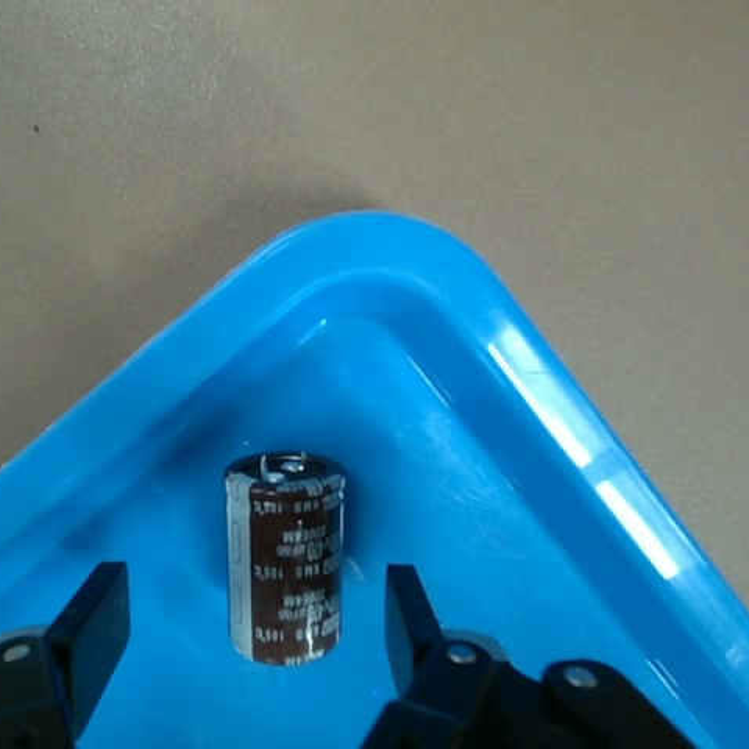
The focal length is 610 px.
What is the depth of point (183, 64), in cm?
15.1
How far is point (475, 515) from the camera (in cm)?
16.8
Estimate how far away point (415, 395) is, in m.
0.16
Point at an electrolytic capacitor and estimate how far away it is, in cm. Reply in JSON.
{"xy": [289, 557], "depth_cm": 14.1}
